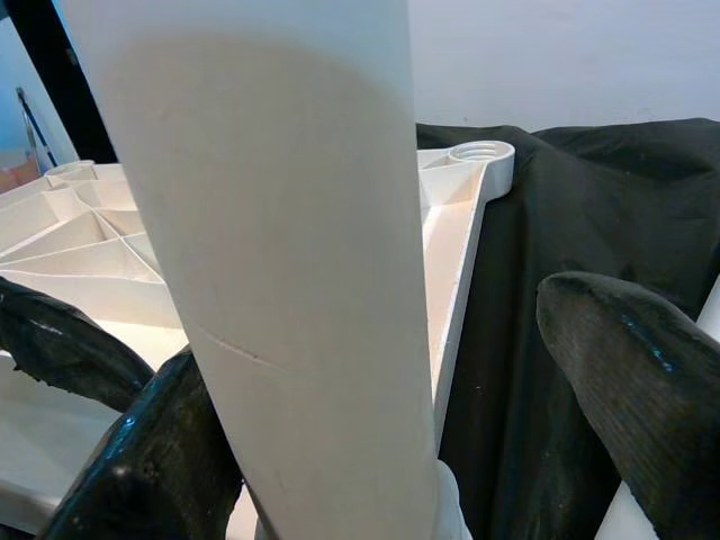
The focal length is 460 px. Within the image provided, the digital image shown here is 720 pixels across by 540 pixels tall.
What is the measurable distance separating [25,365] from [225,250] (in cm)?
12.7

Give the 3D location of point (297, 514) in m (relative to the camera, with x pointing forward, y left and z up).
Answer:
(0.065, 0.009, -0.036)

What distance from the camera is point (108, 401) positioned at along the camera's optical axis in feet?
0.45

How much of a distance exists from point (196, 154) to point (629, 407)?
0.07m

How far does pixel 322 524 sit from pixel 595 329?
5.2 cm

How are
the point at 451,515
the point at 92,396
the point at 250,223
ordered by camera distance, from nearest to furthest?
the point at 250,223
the point at 451,515
the point at 92,396

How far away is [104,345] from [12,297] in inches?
1.18

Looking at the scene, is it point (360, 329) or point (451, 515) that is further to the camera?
point (451, 515)

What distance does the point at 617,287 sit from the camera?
0.08m

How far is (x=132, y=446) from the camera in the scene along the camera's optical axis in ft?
0.19

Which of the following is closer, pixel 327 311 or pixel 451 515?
pixel 327 311

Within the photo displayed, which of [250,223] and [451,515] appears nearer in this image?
[250,223]

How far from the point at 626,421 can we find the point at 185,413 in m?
0.06

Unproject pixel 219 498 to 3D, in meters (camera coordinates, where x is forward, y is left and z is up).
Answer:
(0.066, 0.020, -0.034)

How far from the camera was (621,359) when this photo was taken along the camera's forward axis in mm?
68

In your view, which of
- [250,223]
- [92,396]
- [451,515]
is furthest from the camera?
[92,396]

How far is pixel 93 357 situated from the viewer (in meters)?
0.13

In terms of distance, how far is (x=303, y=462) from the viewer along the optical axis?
0.06 m

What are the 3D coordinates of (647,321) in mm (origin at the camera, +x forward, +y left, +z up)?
(67, -42, -8)

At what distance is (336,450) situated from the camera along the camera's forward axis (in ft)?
0.20

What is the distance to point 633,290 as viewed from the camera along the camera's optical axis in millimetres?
76

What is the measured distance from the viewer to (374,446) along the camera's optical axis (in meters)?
0.06

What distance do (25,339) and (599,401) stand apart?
5.88 inches
